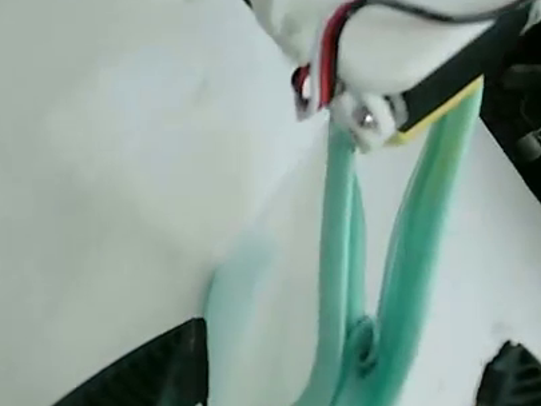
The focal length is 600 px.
**Question:** Find which of the spot at pixel column 358, row 34 and the spot at pixel column 481, row 295 lies farther from the camera.
**Answer:** The spot at pixel column 481, row 295.

**Question:** Where along the depth axis is the spot at pixel column 247, row 140, counting from the camera? Report lengths in inches. Spell it out.
**Answer:** Sixteen inches.

**Question:** Tell me if the spot at pixel column 194, row 203 is nearer to the camera than 8 inches. Yes or no?
**Answer:** No.

**Question:** distance the spot at pixel column 299, row 329 and the spot at pixel column 186, row 231
Report lengths in inches. Spell it out.
**Answer:** Four inches.

**Question:** How much distance separates the camera from the spot at pixel column 135, row 299? Report lengths in inches. Spell it out.
**Answer:** Thirteen inches.

**Question:** Length of the straight line joining the spot at pixel column 358, row 34 and the spot at pixel column 194, row 203? Report lengths in inches. Spell it out.
**Answer:** Ten inches.

